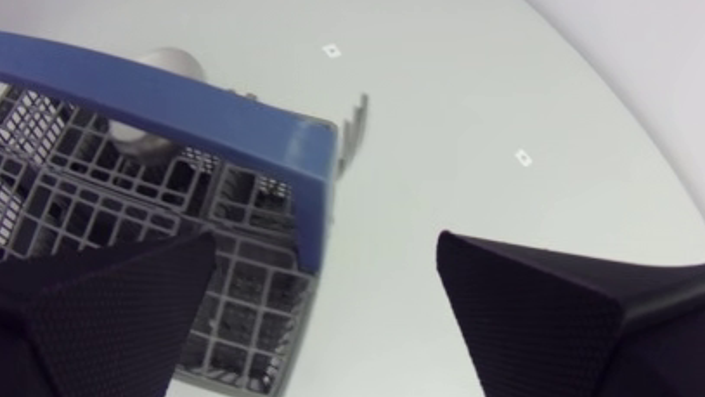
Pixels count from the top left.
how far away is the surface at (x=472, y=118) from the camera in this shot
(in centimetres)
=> ~40.0 centimetres
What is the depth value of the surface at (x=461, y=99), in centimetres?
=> ~40.9 centimetres
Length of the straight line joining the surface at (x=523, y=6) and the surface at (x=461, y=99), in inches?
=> ~10.9 inches
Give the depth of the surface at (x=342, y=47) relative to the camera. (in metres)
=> ~0.405 metres
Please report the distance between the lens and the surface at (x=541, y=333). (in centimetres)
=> ~6.2 centimetres
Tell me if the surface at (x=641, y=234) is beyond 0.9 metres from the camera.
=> no
